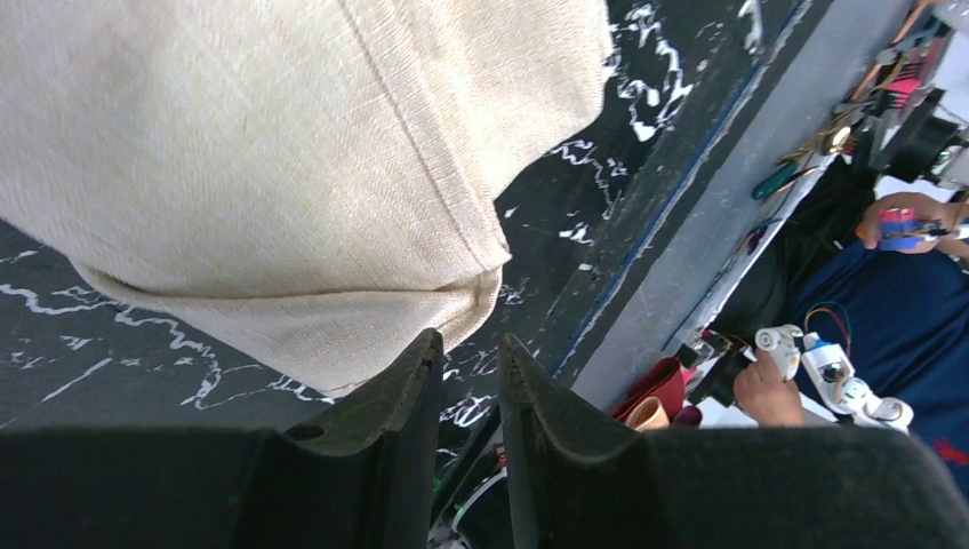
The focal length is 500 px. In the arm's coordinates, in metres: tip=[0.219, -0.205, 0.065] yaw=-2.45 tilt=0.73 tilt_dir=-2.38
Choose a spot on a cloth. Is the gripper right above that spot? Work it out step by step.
Cloth: pixel (264, 151)
Spot straight below the gripper: (410, 284)
Gap right in the image ≈ -0.027 m
Gap up in the image ≈ 0.056 m
Image right, in the arm's axes = (cos(yaw), sin(yaw)) = (cos(-2.45), sin(-2.45)) = (-0.770, -0.638)
Image up, in the arm's axes = (-sin(yaw), cos(yaw)) = (0.638, -0.770)
Move = gap right × image right + gap up × image up = -0.027 × (-0.770, -0.638) + 0.056 × (0.638, -0.770) = (0.057, -0.026) m
Goal = tip + move = (0.219, -0.205) + (0.057, -0.026) = (0.276, -0.231) m
Length of the move = √(0.057² + (-0.026)²) = 0.063 m
Lined up (within 0.02 m)? 0.063 ≥ 0.02, so no
